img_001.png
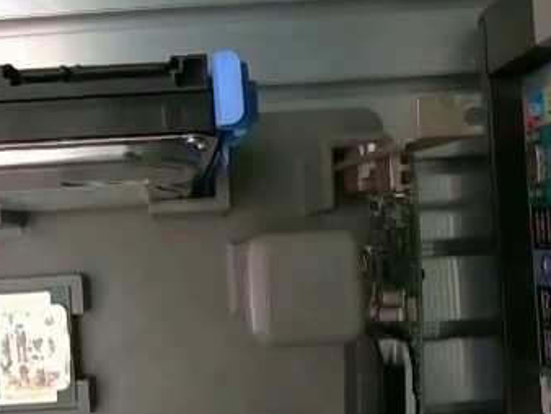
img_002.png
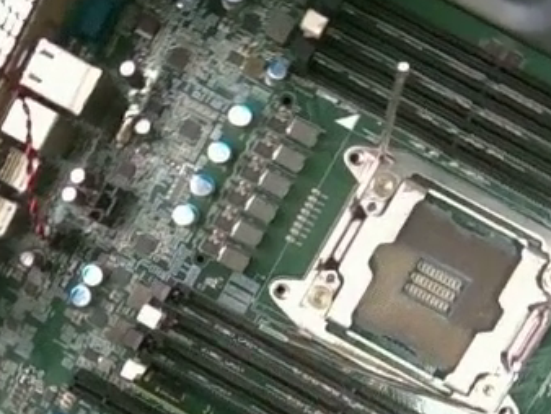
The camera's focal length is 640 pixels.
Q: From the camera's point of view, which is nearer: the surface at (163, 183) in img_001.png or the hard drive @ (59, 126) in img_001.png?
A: The hard drive @ (59, 126) in img_001.png is nearer.
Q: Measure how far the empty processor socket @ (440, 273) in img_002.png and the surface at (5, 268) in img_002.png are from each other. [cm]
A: It's about 16.3 cm.
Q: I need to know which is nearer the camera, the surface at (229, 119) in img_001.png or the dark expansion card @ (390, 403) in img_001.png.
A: The nearer one is the surface at (229, 119) in img_001.png.
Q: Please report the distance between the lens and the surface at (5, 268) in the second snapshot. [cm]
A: Maybe 23.5 cm.
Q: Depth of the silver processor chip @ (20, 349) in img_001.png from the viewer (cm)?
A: Around 25.8 cm.
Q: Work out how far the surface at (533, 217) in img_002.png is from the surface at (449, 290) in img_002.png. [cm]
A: Roughly 4.0 cm in a straight line.
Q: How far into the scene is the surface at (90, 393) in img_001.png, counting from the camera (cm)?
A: Looks like 26.6 cm.
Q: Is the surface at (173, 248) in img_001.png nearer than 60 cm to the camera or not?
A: yep
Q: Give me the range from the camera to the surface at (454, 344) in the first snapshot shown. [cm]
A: The depth is 31.4 cm.
